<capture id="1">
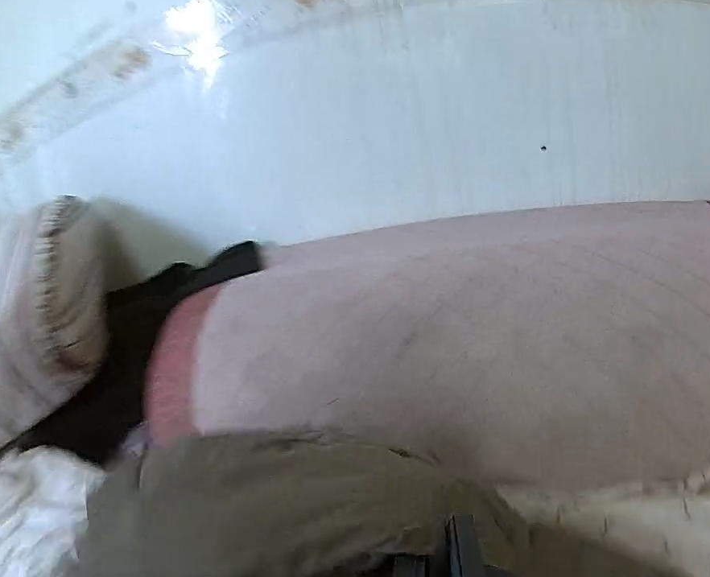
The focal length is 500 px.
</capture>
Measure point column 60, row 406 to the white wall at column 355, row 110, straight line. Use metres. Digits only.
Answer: 0.566
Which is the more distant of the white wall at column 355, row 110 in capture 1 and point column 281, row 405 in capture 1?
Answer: white wall at column 355, row 110 in capture 1
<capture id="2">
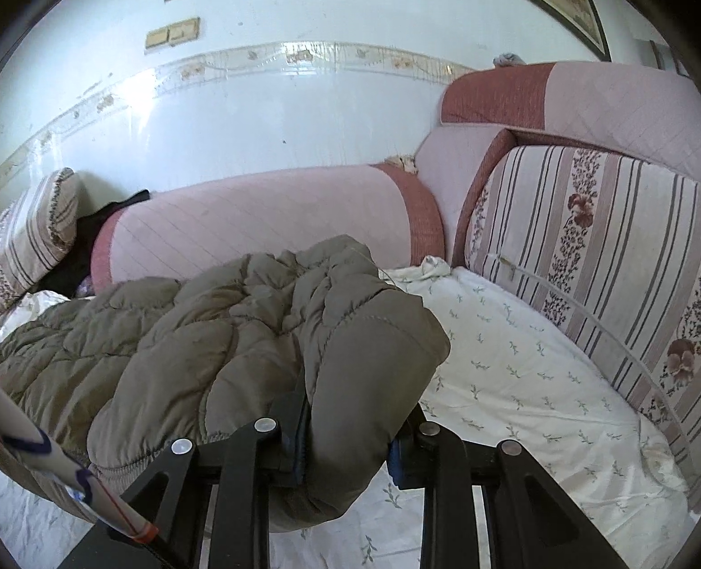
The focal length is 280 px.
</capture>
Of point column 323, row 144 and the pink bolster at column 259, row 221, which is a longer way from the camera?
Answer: point column 323, row 144
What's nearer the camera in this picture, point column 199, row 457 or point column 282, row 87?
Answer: point column 199, row 457
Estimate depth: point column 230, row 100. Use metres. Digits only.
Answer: 0.574
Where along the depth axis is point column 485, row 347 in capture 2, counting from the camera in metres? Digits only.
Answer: 0.357
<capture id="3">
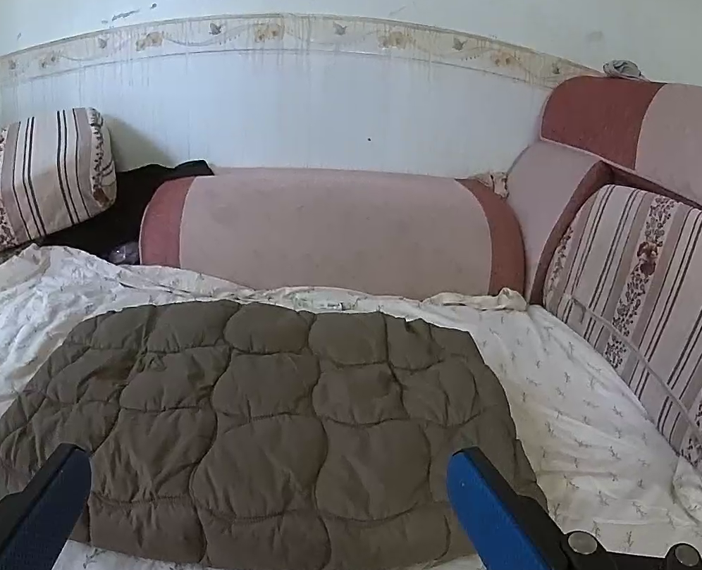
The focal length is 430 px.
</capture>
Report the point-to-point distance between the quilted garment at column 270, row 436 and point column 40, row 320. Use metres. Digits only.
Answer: 0.539
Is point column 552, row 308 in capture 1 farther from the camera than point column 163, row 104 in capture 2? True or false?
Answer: false
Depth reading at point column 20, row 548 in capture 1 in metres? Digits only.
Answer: 0.450
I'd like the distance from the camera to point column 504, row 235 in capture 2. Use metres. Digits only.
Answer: 0.472
